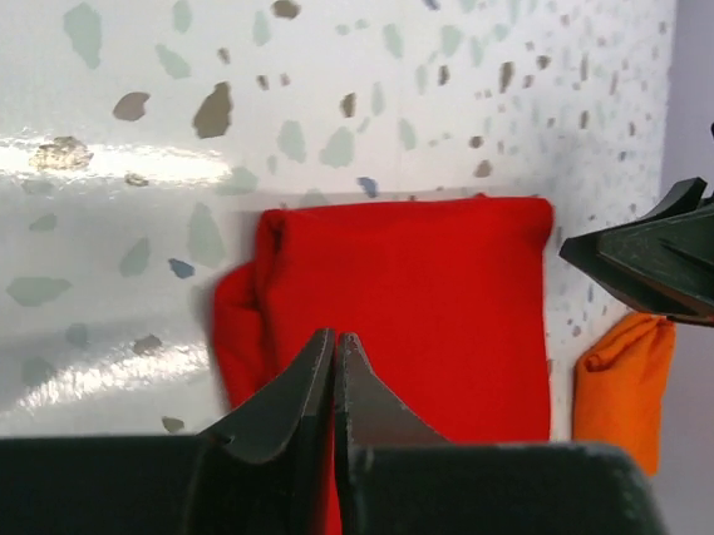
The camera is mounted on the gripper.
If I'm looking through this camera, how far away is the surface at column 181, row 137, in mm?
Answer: Around 186 millimetres.
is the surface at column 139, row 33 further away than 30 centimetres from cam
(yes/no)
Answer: No.
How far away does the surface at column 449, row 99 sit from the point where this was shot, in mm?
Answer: Around 297 millimetres.
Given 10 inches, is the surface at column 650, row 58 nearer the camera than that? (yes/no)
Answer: No.
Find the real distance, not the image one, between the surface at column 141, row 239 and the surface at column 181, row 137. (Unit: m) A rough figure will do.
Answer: Around 0.04 metres.
